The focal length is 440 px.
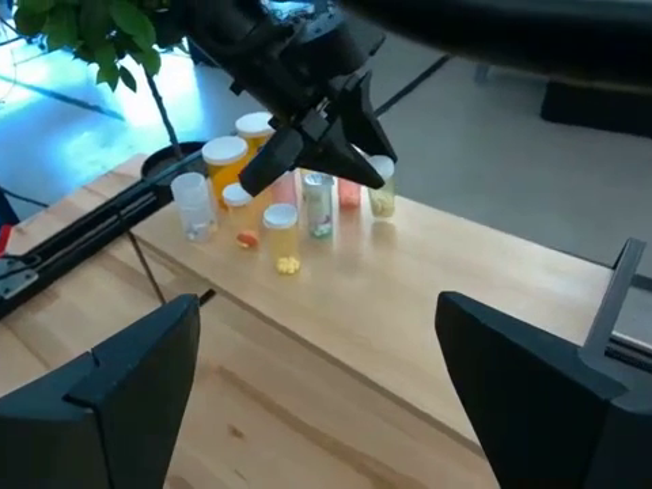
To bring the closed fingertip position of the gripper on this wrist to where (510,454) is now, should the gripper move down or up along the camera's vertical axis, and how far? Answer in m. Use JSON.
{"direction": "down", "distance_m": 0.021}

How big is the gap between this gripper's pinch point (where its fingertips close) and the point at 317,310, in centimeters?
24.7

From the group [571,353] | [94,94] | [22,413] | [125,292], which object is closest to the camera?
[22,413]

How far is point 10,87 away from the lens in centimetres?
337.9

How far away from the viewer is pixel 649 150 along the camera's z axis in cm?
223.1

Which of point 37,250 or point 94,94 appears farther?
point 94,94

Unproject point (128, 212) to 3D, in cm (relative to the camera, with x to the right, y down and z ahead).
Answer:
(-31.5, -5.1, 67.8)

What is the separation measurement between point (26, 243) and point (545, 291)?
27.61 inches

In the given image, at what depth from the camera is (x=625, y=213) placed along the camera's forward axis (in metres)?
1.910

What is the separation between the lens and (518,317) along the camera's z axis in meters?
0.341

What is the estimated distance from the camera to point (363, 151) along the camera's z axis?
15.54 inches

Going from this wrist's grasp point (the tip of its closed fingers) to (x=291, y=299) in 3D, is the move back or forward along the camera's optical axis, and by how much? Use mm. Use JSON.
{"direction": "forward", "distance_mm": 254}

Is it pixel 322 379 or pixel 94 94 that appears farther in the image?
pixel 94 94

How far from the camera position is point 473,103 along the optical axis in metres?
2.707

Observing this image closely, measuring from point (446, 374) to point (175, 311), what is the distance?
0.254 m

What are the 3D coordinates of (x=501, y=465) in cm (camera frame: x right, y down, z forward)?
(3.3, 4.1, 8.6)

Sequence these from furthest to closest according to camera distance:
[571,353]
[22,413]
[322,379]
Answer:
[322,379] → [571,353] → [22,413]

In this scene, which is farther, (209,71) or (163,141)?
(209,71)

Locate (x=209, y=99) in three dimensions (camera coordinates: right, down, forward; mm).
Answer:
(-818, -1016, 3038)

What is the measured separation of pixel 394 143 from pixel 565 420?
8.100ft

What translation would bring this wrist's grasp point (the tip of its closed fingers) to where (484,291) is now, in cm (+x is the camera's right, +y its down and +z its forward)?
(12.3, 1.9, 25.1)

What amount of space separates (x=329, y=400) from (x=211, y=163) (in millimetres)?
263

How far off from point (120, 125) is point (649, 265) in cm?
286.5

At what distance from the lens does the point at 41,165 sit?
8.086ft

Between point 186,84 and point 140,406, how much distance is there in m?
3.597

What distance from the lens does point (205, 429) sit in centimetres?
43.2

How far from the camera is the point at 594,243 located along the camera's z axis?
1789 mm
